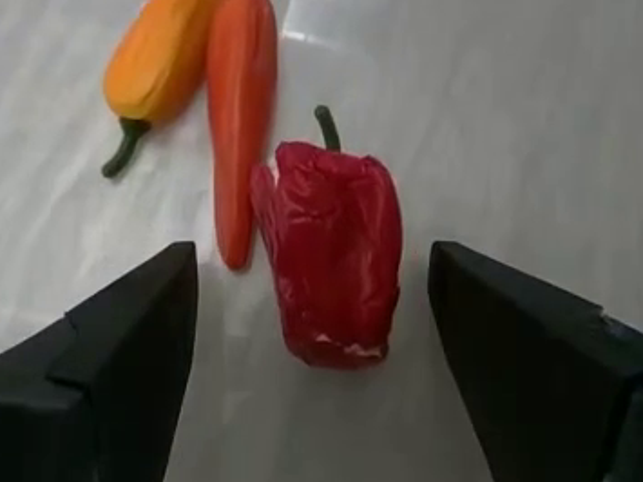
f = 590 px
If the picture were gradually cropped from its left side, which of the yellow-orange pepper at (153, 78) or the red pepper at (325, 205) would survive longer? The red pepper.
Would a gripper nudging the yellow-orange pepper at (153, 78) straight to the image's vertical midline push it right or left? Right.
